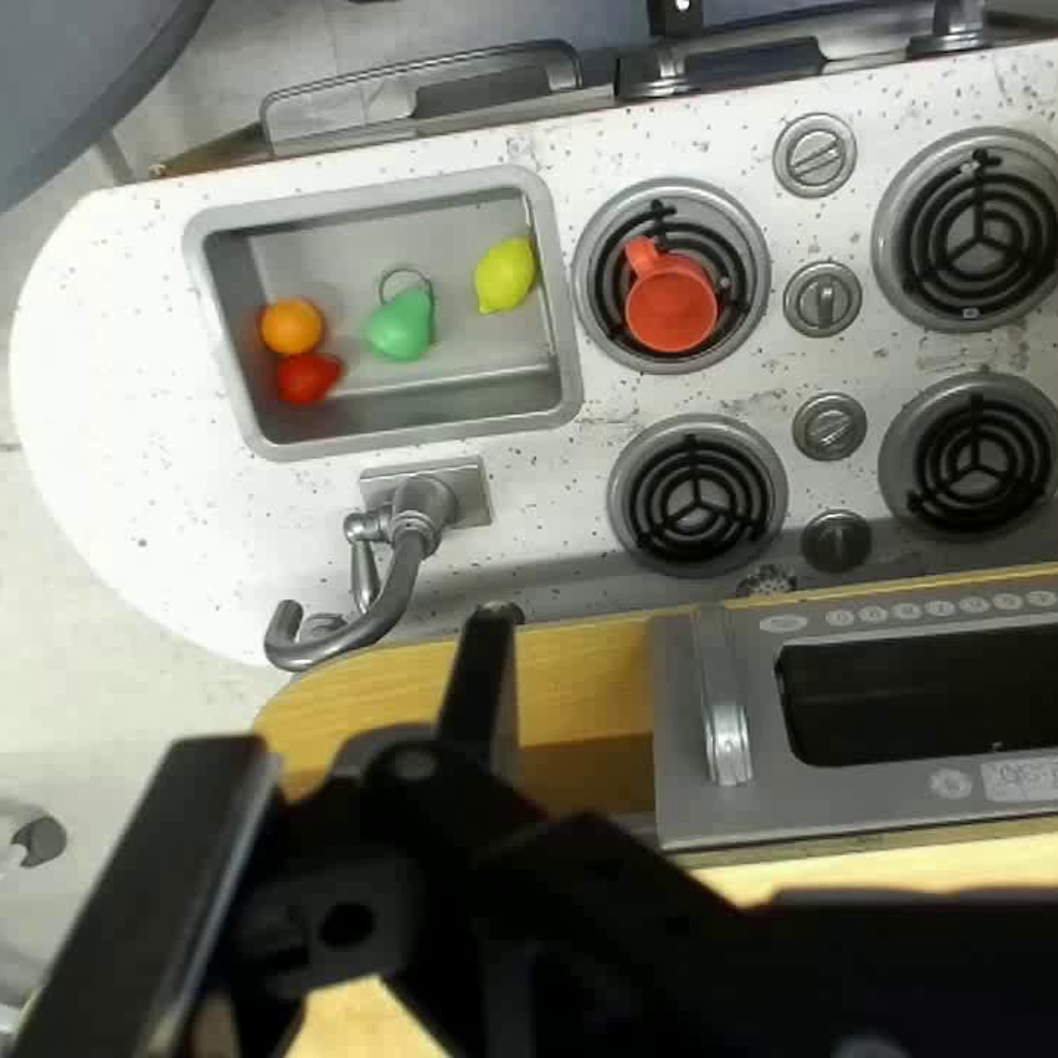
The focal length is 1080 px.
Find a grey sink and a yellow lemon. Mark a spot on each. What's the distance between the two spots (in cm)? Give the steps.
Grey sink: pixel (381, 440), depth ≈ 77.3 cm
Yellow lemon: pixel (506, 275), depth ≈ 75.0 cm
Gap in the image plane ≈ 14.6 cm
Depth gap = 77.3 - 75.0 = 2.3 cm
Distance = √(gap in the image plane² + depth gap²) = √(14.6² + 2.3²) = 14.8 cm
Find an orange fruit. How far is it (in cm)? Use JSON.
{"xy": [291, 326], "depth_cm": 76.2}
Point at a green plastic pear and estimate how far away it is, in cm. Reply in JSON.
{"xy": [403, 324], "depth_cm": 75.9}
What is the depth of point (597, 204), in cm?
69.5
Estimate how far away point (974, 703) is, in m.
0.476
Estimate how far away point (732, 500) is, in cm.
78.2
